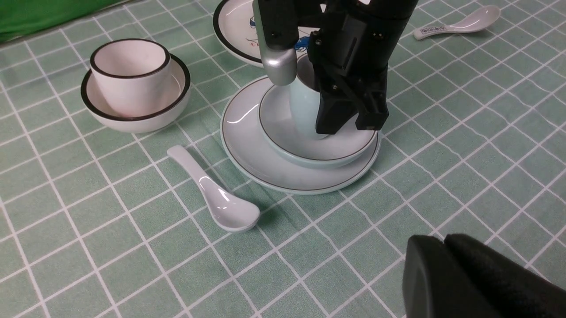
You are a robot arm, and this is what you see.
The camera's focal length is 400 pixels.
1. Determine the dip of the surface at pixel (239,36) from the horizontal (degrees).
3
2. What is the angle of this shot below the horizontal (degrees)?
53
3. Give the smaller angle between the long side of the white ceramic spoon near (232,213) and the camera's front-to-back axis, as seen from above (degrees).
48
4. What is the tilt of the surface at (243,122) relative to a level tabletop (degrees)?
16
